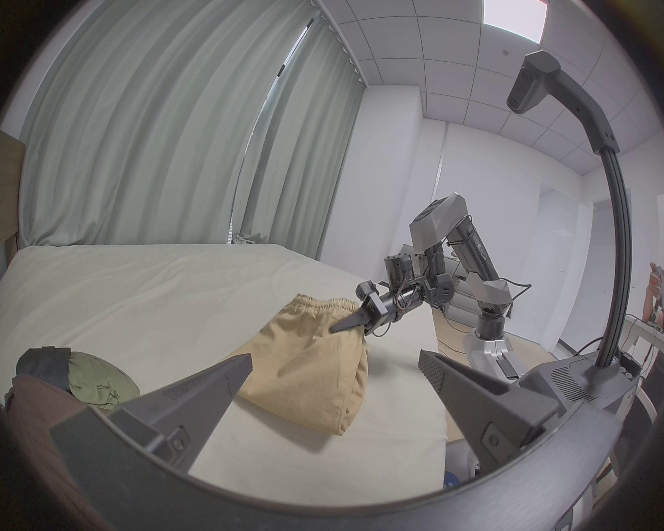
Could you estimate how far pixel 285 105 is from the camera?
1.141 m

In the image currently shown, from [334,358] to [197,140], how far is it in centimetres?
132.5

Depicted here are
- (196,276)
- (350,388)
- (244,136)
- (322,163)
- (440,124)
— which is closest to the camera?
(350,388)

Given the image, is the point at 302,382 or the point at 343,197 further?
the point at 343,197

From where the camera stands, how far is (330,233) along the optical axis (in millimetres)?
2380

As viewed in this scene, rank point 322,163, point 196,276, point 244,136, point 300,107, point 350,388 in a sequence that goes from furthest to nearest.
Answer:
point 322,163, point 300,107, point 244,136, point 196,276, point 350,388

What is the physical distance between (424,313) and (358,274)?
4.664 ft

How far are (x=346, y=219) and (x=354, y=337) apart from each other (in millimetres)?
2131

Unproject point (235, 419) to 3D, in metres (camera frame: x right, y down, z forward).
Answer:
(-0.150, 0.241, 0.203)

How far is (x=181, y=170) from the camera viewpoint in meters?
0.788

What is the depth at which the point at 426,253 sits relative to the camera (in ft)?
1.209

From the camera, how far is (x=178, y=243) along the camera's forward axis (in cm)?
94.9

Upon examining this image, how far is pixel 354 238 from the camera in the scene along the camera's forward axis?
7.494 ft

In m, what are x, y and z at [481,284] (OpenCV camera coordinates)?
(0.363, 0.047, 0.357)

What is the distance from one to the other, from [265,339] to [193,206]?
112.4 centimetres

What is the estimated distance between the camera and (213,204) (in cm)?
107.5

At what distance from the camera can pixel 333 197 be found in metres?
2.309

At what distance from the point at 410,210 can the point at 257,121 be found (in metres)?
2.313

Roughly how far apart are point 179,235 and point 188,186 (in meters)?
0.320

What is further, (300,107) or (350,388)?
(300,107)

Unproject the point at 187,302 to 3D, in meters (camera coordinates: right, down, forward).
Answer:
(-0.427, 0.109, 0.435)

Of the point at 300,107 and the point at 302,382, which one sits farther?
the point at 300,107

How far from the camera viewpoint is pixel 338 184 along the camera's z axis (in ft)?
7.436
